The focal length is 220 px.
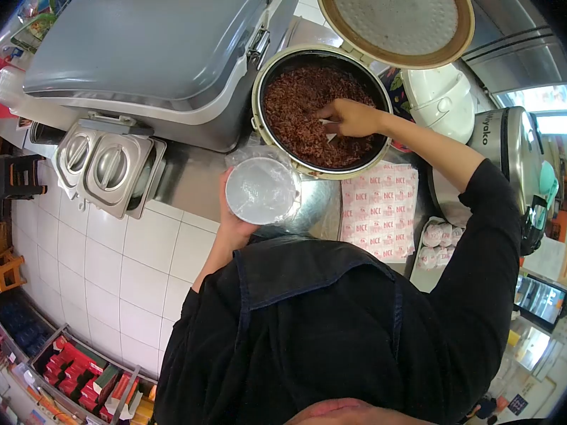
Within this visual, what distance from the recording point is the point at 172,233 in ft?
4.272

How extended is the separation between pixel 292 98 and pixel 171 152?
0.321m

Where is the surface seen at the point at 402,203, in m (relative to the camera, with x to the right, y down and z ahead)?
(0.351, -0.029, 0.577)

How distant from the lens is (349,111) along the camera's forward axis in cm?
30.2

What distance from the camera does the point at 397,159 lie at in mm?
590

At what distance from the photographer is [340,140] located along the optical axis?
400 mm

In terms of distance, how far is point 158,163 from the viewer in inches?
15.12

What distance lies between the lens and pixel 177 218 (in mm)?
1286

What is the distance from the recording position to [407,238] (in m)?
0.590

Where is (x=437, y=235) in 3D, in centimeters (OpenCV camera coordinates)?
(49.2, 7.0, 56.3)

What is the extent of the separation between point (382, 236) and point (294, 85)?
1.498 feet

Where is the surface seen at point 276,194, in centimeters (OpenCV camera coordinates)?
(-1.1, -2.8, 33.8)

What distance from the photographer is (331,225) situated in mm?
551

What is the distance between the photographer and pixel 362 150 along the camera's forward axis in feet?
1.241

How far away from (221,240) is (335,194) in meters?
0.329
